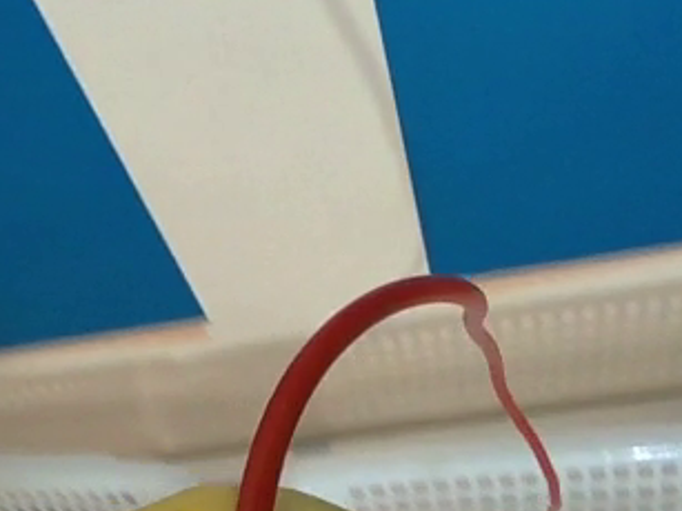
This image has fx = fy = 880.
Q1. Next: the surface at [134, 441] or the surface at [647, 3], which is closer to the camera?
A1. the surface at [647, 3]

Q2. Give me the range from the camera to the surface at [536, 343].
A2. around 51.5cm

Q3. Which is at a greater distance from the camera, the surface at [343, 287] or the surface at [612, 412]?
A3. the surface at [612, 412]

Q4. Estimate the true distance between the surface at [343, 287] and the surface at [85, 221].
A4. around 13.9cm

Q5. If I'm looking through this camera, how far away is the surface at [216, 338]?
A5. around 49.4cm

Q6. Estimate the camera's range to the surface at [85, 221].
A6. around 41.1cm

